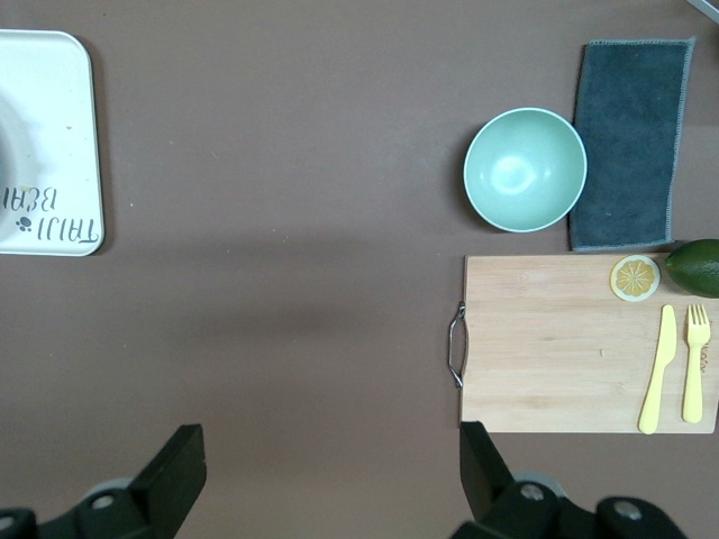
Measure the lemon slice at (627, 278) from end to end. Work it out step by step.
Physical span ≈ 6.0 cm
Edge pixels: (610, 278), (660, 278)
Span in pixels = 660 − 610 = 50 px
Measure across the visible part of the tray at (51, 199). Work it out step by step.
Physical span ≈ 26.7 cm
Edge pixels: (51, 32), (51, 254)
Span in pixels = 254 − 32 = 222 px
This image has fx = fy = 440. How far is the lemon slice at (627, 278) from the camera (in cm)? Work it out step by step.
Distance from the camera = focal length × physical span ÷ span in pixels = 440 × 6.0 ÷ 50 = 52.8 cm
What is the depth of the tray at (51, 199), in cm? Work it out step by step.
Distance from the camera = focal length × physical span ÷ span in pixels = 440 × 26.7 ÷ 222 = 52.9 cm
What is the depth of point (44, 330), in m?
0.577
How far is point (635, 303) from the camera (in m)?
0.534
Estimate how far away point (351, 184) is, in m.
0.530
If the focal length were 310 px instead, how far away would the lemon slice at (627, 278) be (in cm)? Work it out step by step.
Distance from the camera = focal length × physical span ÷ span in pixels = 310 × 6.0 ÷ 50 = 37.2 cm
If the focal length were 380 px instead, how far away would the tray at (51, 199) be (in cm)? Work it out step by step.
Distance from the camera = focal length × physical span ÷ span in pixels = 380 × 26.7 ÷ 222 = 45.7 cm
